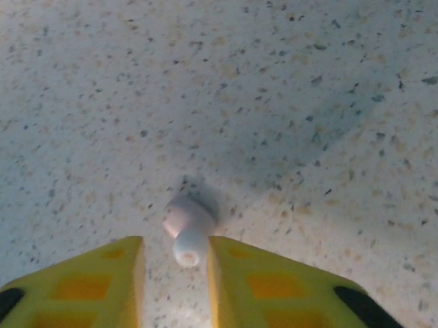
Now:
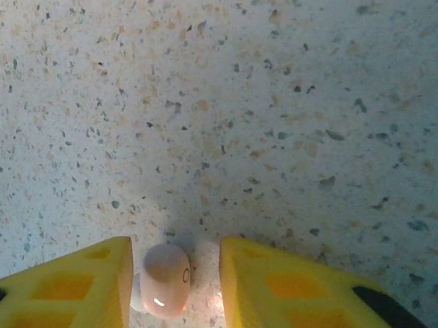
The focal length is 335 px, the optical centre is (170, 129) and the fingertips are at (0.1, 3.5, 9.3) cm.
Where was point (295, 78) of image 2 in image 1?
[289, 12]
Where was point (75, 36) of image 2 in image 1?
[107, 1]
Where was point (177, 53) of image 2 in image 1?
[199, 4]
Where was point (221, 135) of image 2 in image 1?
[235, 60]
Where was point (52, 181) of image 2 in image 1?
[81, 127]
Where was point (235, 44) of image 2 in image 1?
out of view
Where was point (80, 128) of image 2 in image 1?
[111, 75]
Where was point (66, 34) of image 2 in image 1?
[98, 1]
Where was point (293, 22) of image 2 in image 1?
out of view
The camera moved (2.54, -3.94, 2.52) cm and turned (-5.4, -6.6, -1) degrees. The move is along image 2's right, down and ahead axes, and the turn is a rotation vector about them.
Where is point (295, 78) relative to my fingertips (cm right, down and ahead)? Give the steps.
Same point in image 1: (289, 12)
Lens distortion: small
Corrected for the turn = (289, 12) rotated by (5.4, 6.6, 1) degrees = (343, -29)
Shift in y = -29 - 78 = -107 px
Pixels from centre = -29 - 129 = -158 px
Depth = (focal length * move down - pixels from centre * move ahead) / shift = (335 * (-3.94) - (-158) * 2.52) / (-107) = (-1319.9 - (-398.16)) / (-107) = -921.74 / (-107) = 8.6 cm
Right of the camera = (x - centre x) * depth / focal length = (295 - 170) * 8.6 / 335 = 3.2 cm
Down from the camera = (y - centre y) * depth / focal length = (78 - 129) * 8.6 / 335 = -1.3 cm
From the fingertips = (right, down, depth) - fingertips = (3.2, -1.3, 8.6) - (0.1, 3.5, 9.3) = (3.1, -4.8, -0.7) cm
Between the fingers? no
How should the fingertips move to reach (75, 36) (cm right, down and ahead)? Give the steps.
Same point in image 1: (107, 1)
Lens distortion: small
Corrected for the turn = (107, 1) rotated by (5.4, 6.6, 1) degrees = (147, -35)
Shift in x = 147 - 75 = 72 px
Pixels from centre = 147 - 170 = -23 px
Depth = (focal length * move right - pixels from centre * move ahead) / shift = (335 * 2.54 - (-23) * 2.52) / 72 = (850.9 - (-57.96)) / 72 = 908.86 / 72 = 12.6 cm
Right of the camera = (x - centre x) * depth / focal length = (75 - 170) * 12.6 / 335 = -3.6 cm
Down from the camera = (y - centre y) * depth / focal length = (36 - 129) * 12.6 / 335 = -3.5 cm
From the fingertips = (right, down, depth) - fingertips = (-3.6, -3.5, 12.6) - (0.1, 3.5, 9.3) = (-3.7, -7.0, 3.3) cm
Between the fingers? no
